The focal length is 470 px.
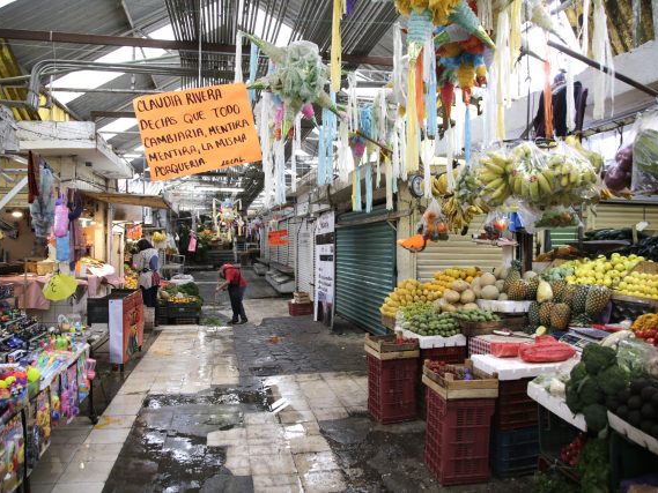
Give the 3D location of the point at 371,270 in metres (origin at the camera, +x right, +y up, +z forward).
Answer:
(1.03, -0.58, 11.27)

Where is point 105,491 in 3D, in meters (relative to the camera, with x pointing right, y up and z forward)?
(-2.00, -2.19, 4.19)

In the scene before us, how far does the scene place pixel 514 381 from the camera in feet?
14.2

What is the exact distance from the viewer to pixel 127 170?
1454 cm

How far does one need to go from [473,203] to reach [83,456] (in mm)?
4871

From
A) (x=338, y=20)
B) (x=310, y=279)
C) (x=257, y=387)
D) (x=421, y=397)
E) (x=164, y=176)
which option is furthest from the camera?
(x=310, y=279)

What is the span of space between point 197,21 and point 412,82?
15.5 feet

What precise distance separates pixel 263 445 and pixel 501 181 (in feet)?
12.2

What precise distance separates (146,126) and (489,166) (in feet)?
11.2

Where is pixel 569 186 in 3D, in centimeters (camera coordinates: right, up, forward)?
(198, 49, 386)

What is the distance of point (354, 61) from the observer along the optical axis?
7.64 meters

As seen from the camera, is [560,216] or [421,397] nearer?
[560,216]

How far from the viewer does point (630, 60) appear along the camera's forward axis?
4.70 m

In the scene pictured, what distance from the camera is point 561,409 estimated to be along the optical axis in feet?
10.4

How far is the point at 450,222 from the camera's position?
7.16 m

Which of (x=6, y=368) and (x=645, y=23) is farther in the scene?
(x=645, y=23)

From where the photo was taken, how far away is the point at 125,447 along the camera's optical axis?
5110mm

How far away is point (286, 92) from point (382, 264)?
21.7 ft

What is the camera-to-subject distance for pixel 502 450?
437cm

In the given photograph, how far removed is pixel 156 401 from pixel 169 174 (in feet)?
11.6

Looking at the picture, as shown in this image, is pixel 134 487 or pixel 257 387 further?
pixel 257 387

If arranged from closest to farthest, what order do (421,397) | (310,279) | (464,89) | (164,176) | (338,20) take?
1. (338,20)
2. (464,89)
3. (164,176)
4. (421,397)
5. (310,279)

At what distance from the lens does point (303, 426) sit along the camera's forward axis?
5722 mm
